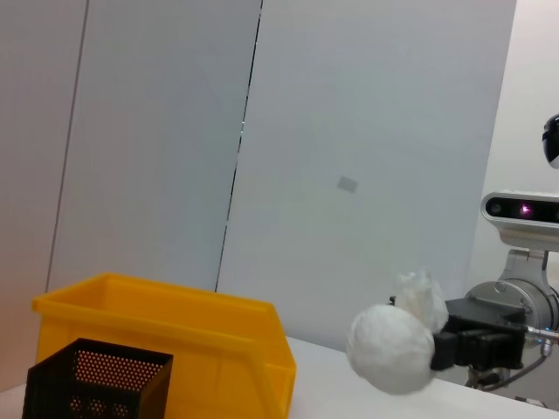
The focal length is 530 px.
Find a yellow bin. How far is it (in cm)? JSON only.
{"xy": [233, 364], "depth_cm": 42.1}
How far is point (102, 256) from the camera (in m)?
0.634
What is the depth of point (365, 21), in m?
0.858
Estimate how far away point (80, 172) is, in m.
0.575
